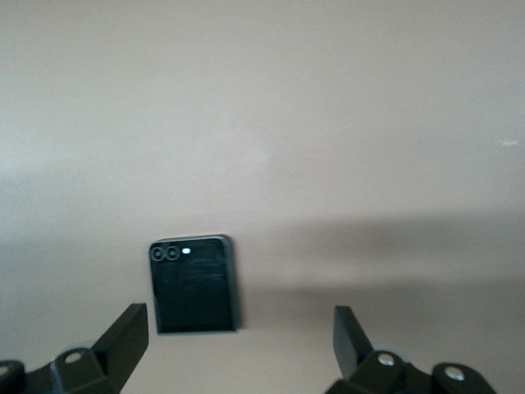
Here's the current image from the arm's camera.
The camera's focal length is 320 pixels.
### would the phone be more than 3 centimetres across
yes

